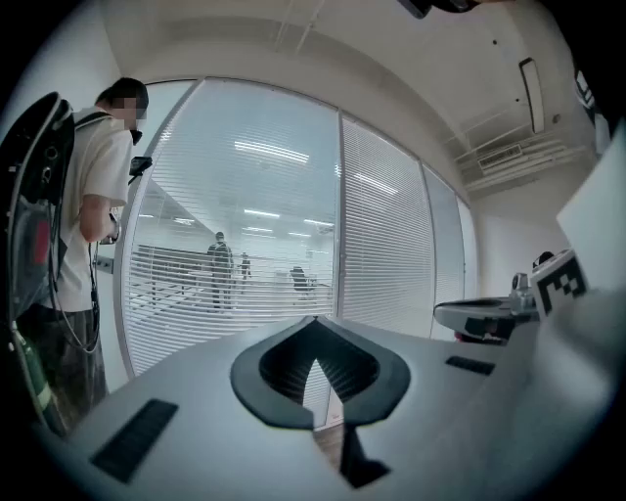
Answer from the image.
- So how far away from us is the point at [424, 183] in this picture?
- Roughly 1178 mm.
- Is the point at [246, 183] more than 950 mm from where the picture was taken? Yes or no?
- No.
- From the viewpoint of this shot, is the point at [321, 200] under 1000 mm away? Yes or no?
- Yes.
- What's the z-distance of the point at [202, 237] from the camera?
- Roughly 519 mm.
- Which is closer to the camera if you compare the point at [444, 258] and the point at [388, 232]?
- The point at [388, 232].
